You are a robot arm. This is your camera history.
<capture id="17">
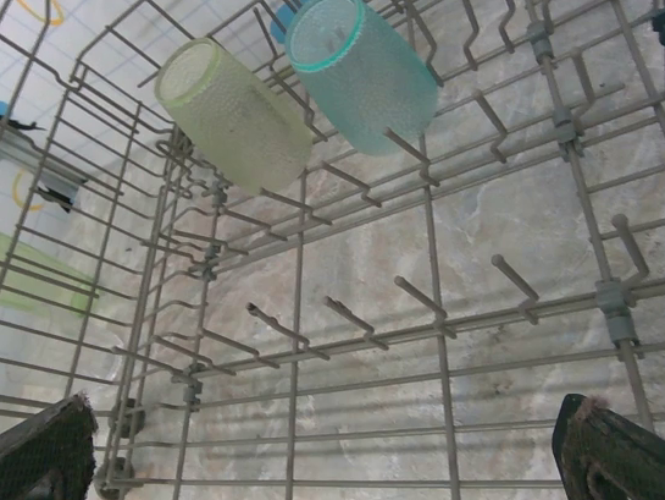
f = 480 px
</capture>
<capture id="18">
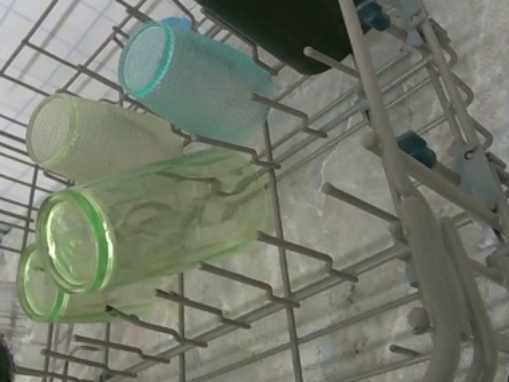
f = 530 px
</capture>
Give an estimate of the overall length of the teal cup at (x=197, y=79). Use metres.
0.116
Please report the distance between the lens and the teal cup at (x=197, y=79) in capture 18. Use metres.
0.359
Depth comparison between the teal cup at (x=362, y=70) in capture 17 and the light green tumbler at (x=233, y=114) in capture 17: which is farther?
light green tumbler
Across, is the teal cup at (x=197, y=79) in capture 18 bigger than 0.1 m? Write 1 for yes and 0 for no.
0
